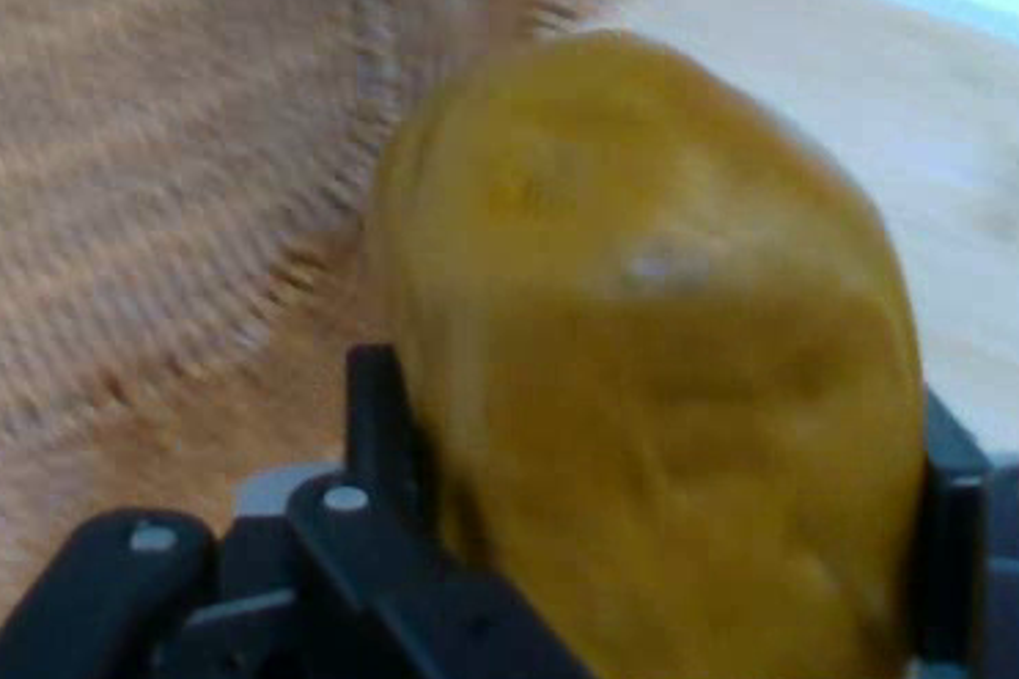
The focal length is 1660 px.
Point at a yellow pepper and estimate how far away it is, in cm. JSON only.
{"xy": [652, 306], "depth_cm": 14.4}
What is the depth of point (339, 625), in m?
0.12
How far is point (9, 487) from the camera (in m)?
0.38
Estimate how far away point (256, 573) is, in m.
0.14
